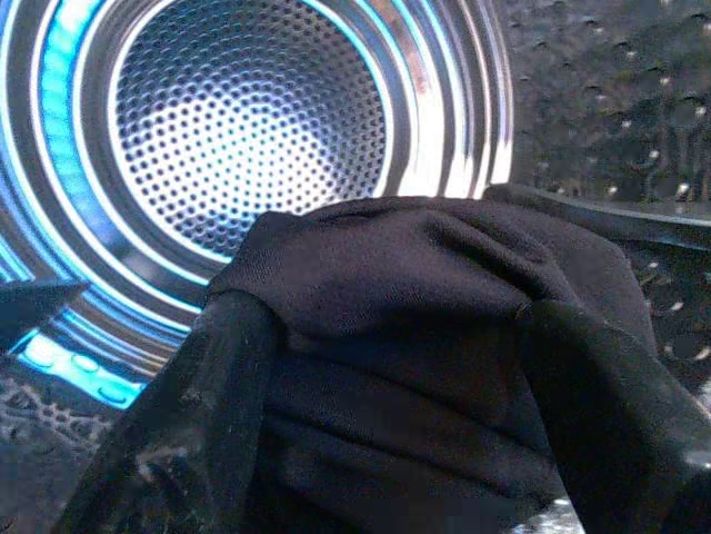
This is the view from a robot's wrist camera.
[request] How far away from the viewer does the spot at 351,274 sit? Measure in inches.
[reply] approximately 3.5 in
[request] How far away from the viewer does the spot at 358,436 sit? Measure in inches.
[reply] approximately 3.8 in
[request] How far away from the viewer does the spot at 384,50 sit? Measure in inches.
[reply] approximately 20.3 in
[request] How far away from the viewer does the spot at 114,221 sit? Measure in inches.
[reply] approximately 18.2 in
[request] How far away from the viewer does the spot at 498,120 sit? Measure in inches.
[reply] approximately 20.0 in
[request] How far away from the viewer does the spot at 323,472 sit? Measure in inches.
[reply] approximately 3.8 in
